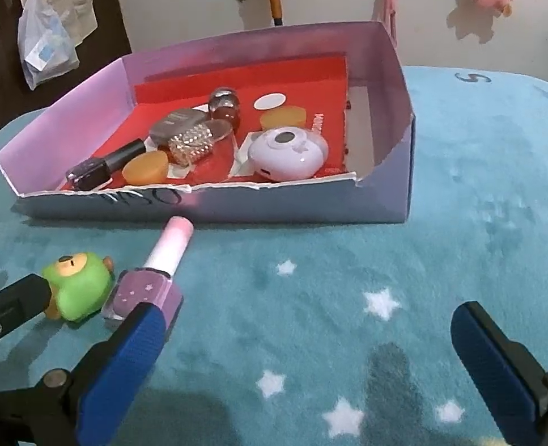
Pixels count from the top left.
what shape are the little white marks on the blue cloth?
five-pointed stars
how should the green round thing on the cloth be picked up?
gently, gripping it by its sides
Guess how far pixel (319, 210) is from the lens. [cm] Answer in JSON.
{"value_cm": 18.7}
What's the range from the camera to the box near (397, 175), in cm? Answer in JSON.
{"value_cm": 16.3}
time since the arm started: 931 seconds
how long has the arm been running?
it's been running for 931 seconds.
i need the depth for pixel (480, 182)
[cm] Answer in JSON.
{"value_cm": 19.9}
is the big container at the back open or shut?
open at the top
